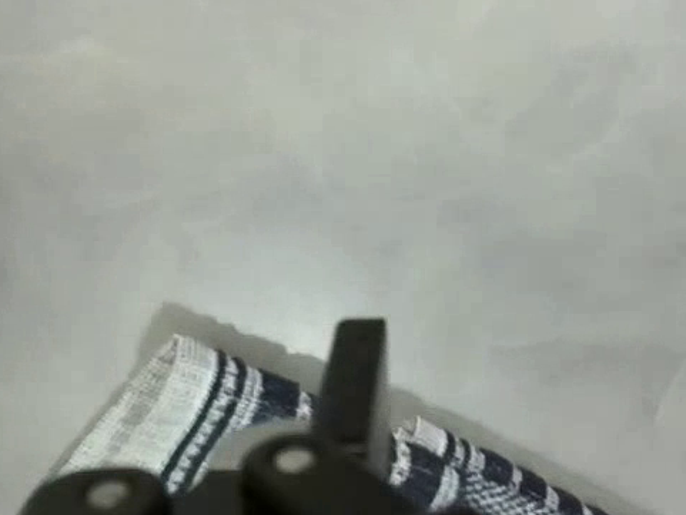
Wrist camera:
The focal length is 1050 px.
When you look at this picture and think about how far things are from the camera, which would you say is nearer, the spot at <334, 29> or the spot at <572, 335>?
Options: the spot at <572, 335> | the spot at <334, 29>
the spot at <334, 29>
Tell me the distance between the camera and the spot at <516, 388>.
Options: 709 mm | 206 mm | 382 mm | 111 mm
382 mm
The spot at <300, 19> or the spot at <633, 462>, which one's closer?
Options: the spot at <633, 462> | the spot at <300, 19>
the spot at <300, 19>
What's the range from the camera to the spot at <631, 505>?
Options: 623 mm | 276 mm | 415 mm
415 mm
